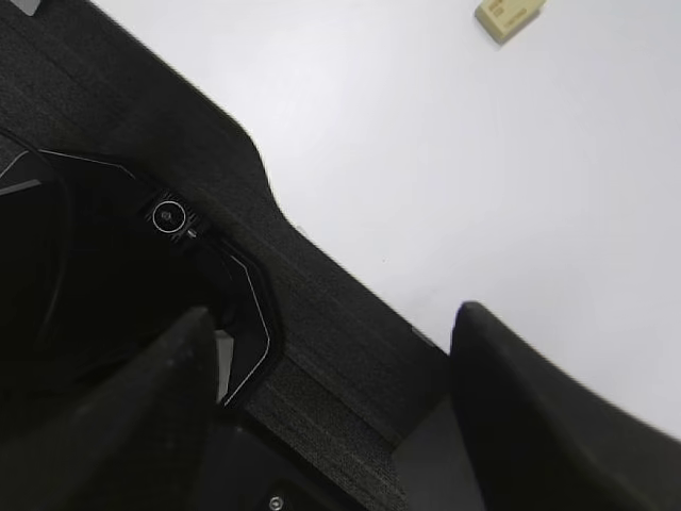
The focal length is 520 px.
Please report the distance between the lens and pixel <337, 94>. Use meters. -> 0.280
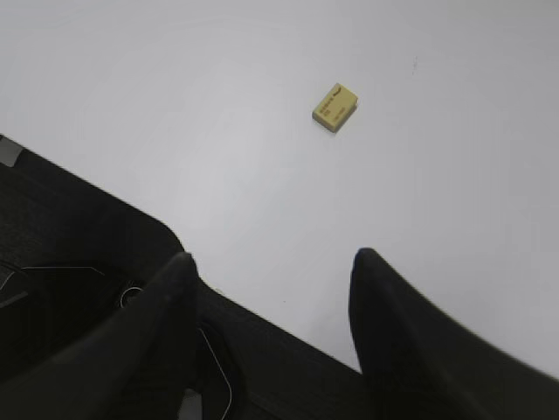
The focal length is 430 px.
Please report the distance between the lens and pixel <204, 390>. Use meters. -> 0.836
